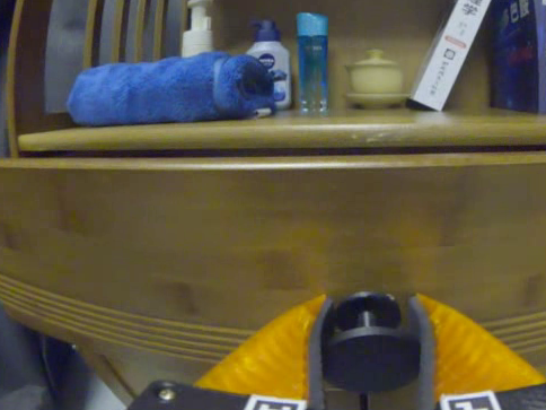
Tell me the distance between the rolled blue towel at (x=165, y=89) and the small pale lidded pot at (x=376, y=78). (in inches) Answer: 10.3 inches.
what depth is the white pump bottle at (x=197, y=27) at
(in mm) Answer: 446 millimetres.
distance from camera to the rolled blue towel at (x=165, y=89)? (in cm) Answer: 26.8 centimetres.
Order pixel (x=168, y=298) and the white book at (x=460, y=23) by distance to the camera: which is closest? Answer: Pixel (x=168, y=298).
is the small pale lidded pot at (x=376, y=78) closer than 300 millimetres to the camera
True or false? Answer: False.
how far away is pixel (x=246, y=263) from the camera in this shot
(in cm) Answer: 17.0 centimetres.
